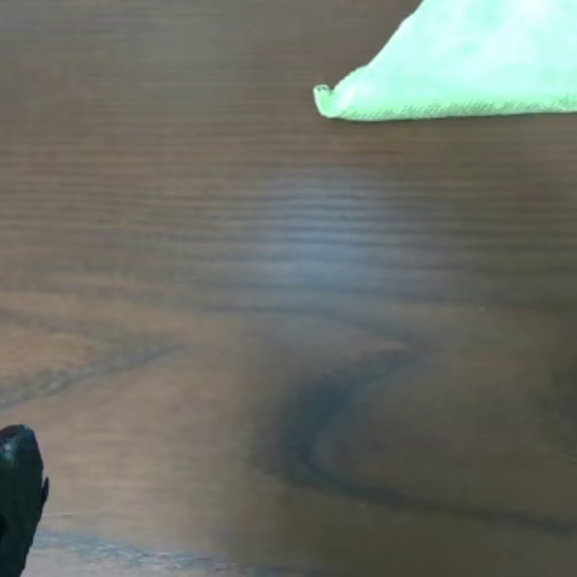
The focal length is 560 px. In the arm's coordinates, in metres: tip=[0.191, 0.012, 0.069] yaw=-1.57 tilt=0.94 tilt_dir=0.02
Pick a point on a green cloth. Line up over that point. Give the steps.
Green cloth: pixel (543, 32)
Where the gripper would land: (311, 515)
Error right in the picture ≈ 0.097 m
Error up in the picture ≈ 0.183 m
Picture right, in the arm's axes = (cos(yaw), sin(yaw)) = (cos(-1.57), sin(-1.57)) = (0.001, -1.000)
Picture up, in the arm's axes = (-sin(yaw), cos(yaw)) = (1.000, 0.001)
Move = error right * picture right + error up * picture up = 0.097 * (0.001, -1.000) + 0.183 * (1.000, 0.001) = (0.183, -0.097) m
New position = tip + move = (0.191, 0.012) + (0.183, -0.097) = (0.374, -0.085) m
Length of the move = sqrt(0.183^2 + (-0.097)^2) = 0.207 m
Lined up already (within 0.02 m)? 0.207 >= 0.02, so no
